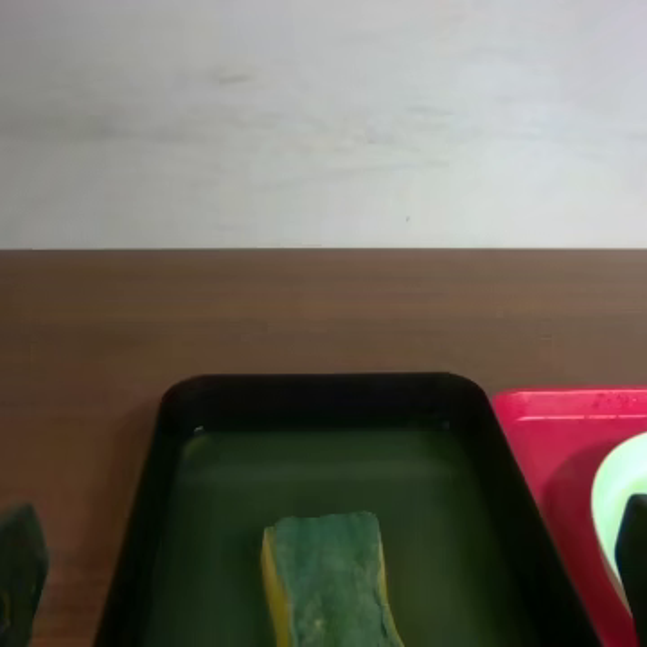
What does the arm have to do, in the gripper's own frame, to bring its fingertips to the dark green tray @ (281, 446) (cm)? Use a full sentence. In the end effector's own frame, reaching the dark green tray @ (281, 446) takes a move of 3.3 cm to the left, 15.0 cm down and 21.5 cm forward.
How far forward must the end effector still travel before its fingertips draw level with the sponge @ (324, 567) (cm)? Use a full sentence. The approach-axis offset between the TCP and the sponge @ (324, 567) is 11.0 cm.
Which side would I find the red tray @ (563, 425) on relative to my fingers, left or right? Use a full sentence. Relative to my fingers, the red tray @ (563, 425) is on my right.
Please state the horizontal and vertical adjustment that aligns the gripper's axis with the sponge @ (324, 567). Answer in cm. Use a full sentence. The sideways and vertical offset from the gripper's axis to the sponge @ (324, 567) is 0.4 cm to the left and 13.4 cm down.
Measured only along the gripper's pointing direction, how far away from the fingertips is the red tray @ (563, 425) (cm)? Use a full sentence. Counting only the direction the gripper points, the red tray @ (563, 425) is ahead of the jaw tips by 24.5 cm.
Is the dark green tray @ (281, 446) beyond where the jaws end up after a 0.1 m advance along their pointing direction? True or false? True
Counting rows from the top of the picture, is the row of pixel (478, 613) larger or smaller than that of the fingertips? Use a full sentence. The row number is larger for pixel (478, 613).
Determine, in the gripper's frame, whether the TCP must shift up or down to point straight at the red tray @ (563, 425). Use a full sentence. To aim directly at the red tray @ (563, 425), the end effector must shift, in its own frame, down.
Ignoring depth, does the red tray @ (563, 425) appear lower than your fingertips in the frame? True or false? False.
